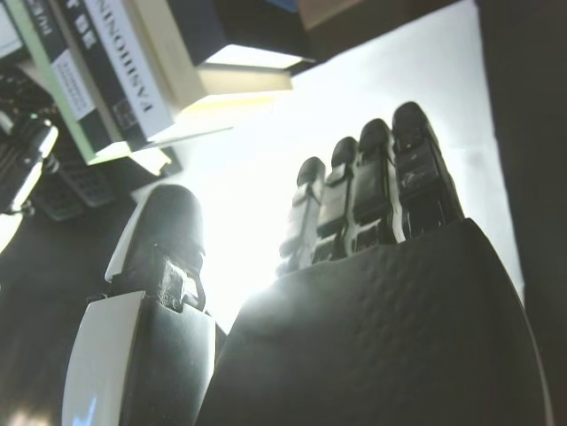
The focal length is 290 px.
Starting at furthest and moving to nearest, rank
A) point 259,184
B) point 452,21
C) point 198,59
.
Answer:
1. point 259,184
2. point 452,21
3. point 198,59

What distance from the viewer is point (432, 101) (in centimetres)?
39.4

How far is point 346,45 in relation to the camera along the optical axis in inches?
15.85

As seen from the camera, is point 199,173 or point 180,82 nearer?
point 180,82

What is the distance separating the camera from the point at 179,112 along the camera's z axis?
21.8 cm

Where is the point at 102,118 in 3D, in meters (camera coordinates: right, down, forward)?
(-0.164, -0.088, 0.237)

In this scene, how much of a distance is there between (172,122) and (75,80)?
0.318ft

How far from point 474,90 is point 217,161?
422 millimetres

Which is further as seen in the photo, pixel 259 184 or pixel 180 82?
pixel 259 184

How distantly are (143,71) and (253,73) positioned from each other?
9.5cm

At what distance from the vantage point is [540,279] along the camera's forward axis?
43.6cm

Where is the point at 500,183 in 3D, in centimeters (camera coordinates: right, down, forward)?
(27.5, -6.0, 40.7)

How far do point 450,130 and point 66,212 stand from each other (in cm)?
67.5

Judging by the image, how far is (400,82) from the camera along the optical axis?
0.398 meters

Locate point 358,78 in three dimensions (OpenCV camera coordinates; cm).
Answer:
(7.8, -20.9, 41.4)

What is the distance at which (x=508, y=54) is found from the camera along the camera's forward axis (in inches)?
13.59

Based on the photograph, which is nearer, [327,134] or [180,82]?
[180,82]

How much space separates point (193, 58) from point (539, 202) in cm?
45.2

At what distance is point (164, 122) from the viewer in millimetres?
218

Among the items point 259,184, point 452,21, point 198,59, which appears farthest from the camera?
point 259,184

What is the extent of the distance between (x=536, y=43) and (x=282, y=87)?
301 millimetres

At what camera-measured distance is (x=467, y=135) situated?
1.300 feet

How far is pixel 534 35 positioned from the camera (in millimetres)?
328
